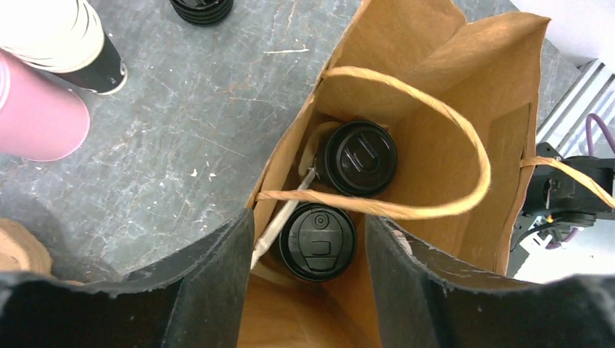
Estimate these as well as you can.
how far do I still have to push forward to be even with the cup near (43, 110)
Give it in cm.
19.5 centimetres.

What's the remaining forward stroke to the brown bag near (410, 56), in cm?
13.3 centimetres.

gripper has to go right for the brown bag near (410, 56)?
Yes.

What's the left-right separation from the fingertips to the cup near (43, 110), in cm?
29.4 centimetres to the left.

